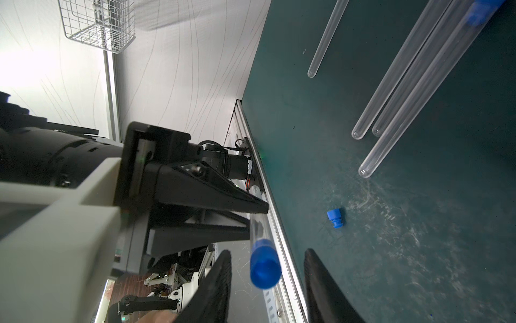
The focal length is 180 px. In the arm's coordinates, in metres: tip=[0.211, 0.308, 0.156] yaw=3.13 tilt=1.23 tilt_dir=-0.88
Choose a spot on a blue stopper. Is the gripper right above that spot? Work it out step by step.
Blue stopper: at (264, 264)
Spot straight below the gripper: (264, 260)
Offset right in the image ≈ 0.007 m
Offset up in the image ≈ 0.000 m
Image right, in the arm's axes = (cos(yaw), sin(yaw)) = (cos(3.13), sin(3.13)) = (-1.000, 0.012)
Image up, in the arm's axes = (-sin(yaw), cos(yaw)) = (-0.012, -1.000)
Move = offset right · image right + offset up · image up = 0.007 · (-1.000, 0.012) + 0.000 · (-0.012, -1.000) = (-0.007, 0.000) m
New position = tip + move = (0.211, 0.308) + (-0.007, 0.000) = (0.204, 0.308) m
Distance to move = √((-0.007)² + 0.000²) = 0.007 m
Lined up (within 0.02 m)? 0.007 < 0.02, so yes
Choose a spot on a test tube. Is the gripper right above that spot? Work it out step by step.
Test tube: at (475, 17)
Spot straight below the gripper: (264, 260)
Offset right in the image ≈ 0.086 m
Offset up in the image ≈ 0.160 m
Image right, in the arm's axes = (cos(yaw), sin(yaw)) = (cos(3.13), sin(3.13)) = (-1.000, 0.012)
Image up, in the arm's axes = (-sin(yaw), cos(yaw)) = (-0.012, -1.000)
Move = offset right · image right + offset up · image up = 0.086 · (-1.000, 0.012) + 0.160 · (-0.012, -1.000) = (-0.088, -0.159) m
New position = tip + move = (0.211, 0.308) + (-0.088, -0.159) = (0.123, 0.149) m
Distance to move = √((-0.088)² + (-0.159)²) = 0.182 m
Lined up (within 0.02 m)? 0.182 ≥ 0.02, so no
